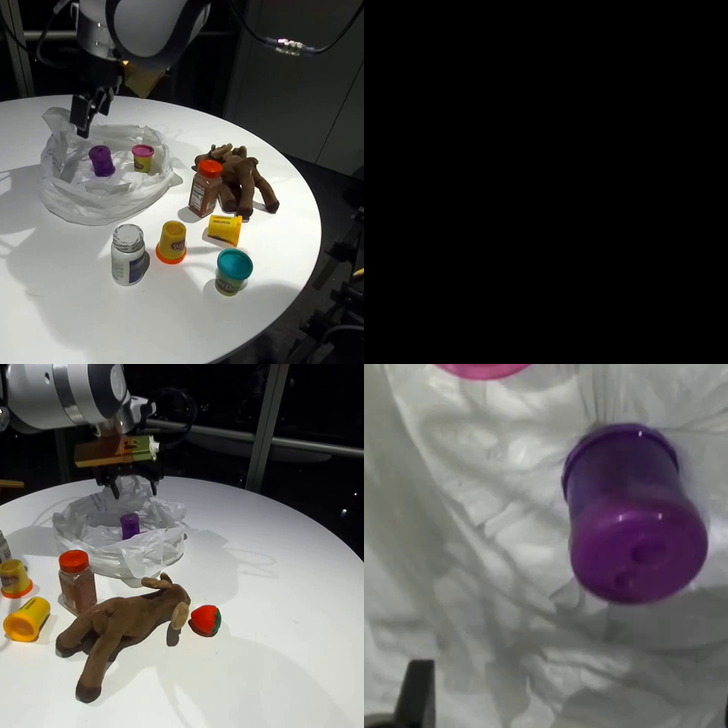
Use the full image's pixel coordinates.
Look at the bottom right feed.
[request] What would the purple container at pixel (635,518) measure tip to tip? Answer in cm. A rough figure will do. Digits only.
[reply] 7
[request] how wide the purple container at pixel (635,518) is? Answer in cm. A rough figure will do. Digits only.
[reply] 4
[request] What's the depth of the purple container at pixel (635,518) in this frame? Answer in cm. A rough figure will do. Digits only.
[reply] 18
